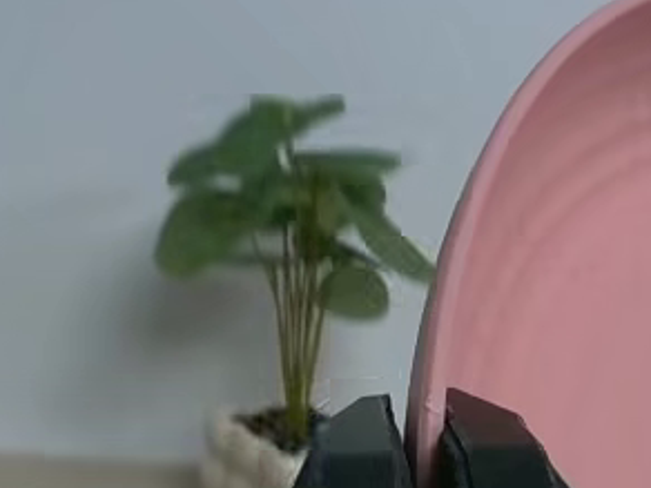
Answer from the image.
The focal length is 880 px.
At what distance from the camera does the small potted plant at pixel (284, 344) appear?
It's roughly 535 millimetres from the lens.
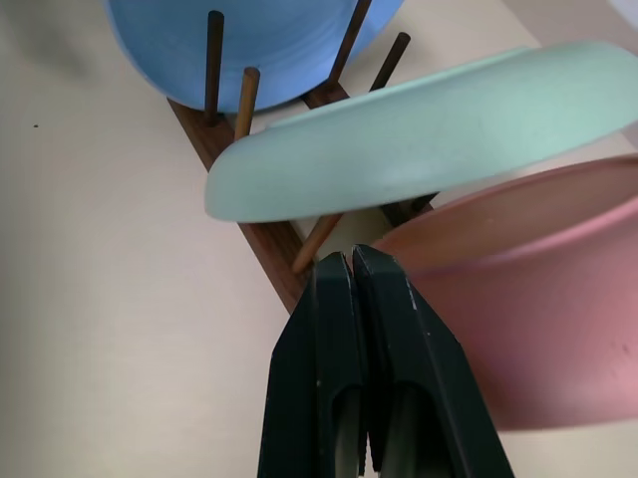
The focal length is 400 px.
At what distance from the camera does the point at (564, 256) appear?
It's roughly 95 millimetres from the lens.
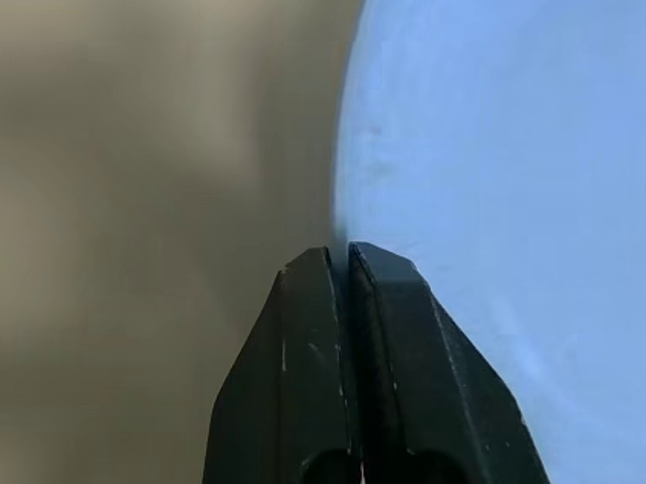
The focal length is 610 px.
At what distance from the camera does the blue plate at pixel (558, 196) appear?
It's roughly 125 millimetres from the lens.
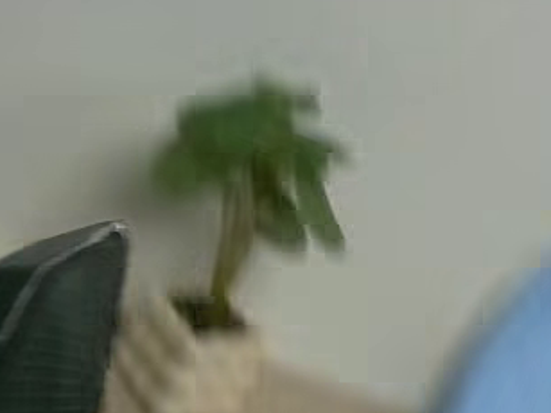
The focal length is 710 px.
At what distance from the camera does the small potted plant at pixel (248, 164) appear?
It's roughly 559 millimetres from the lens.
